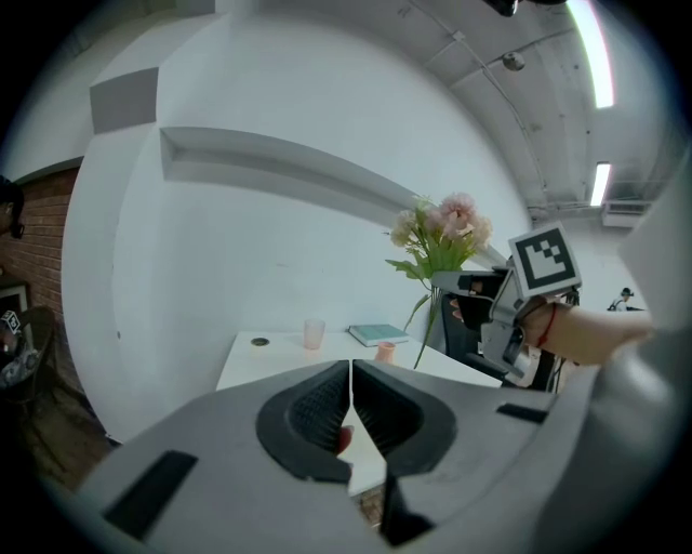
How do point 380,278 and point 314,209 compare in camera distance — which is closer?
point 314,209

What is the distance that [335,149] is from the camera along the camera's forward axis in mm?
535

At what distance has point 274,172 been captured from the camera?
1.933ft

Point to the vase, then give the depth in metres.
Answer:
(387, 351), 0.372 metres

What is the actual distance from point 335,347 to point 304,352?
0.13m

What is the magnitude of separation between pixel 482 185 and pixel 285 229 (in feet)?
5.52

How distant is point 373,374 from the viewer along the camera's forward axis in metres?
0.08

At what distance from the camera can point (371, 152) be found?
1.969ft

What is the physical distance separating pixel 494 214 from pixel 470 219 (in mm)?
1746

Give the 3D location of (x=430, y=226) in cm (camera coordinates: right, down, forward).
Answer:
(12.9, -7.9, 23.2)

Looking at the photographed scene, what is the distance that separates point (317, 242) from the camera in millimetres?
695

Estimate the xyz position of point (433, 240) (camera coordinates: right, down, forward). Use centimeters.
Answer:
(13.4, -5.8, 23.6)

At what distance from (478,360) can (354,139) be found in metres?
1.18

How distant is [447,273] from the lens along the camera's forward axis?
0.21m

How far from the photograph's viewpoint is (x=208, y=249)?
0.51 metres

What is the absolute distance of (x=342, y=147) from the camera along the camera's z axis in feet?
1.79

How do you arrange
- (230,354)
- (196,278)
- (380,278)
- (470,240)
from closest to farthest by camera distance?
1. (470,240)
2. (230,354)
3. (196,278)
4. (380,278)

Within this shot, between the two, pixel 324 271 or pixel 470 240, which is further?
pixel 324 271
